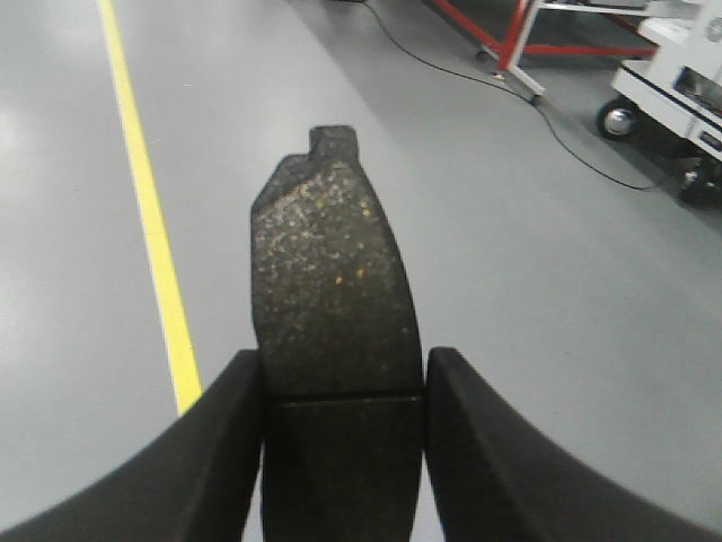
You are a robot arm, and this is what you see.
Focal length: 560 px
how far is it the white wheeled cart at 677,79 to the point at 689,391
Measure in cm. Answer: 138.9
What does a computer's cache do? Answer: It keeps frequently used data close at hand so it can be accessed faster.
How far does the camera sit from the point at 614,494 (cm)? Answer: 7.3
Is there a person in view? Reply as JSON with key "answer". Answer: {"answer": "no"}
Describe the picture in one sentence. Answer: A dark, speckled object with a narrow tip is held between two black gripper fingers above a grey floor with a yellow line, with wheeled equipment and a cable in the background.
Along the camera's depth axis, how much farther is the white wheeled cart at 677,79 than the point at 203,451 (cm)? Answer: 221.7
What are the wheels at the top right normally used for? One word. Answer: Rolling
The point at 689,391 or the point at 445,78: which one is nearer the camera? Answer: point at 689,391
